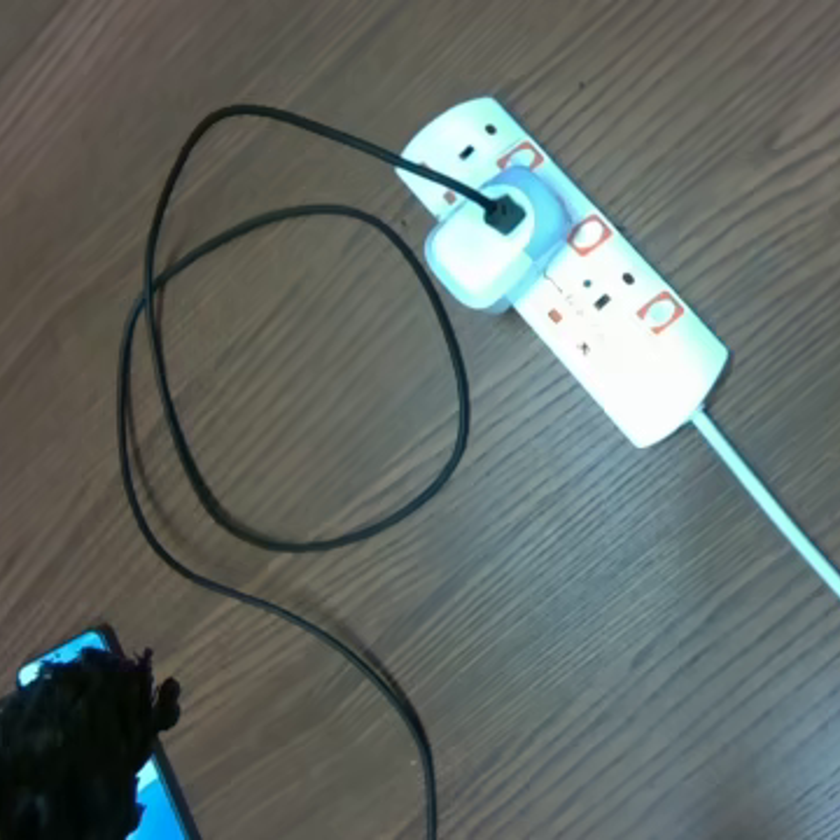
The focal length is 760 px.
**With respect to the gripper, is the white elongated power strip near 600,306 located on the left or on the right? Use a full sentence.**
Relative to the gripper, the white elongated power strip near 600,306 is on the right.

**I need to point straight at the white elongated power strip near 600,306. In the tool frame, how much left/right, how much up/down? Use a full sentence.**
The sideways and vertical offset from the gripper's axis to the white elongated power strip near 600,306 is 3.7 cm to the right and 3.7 cm down.

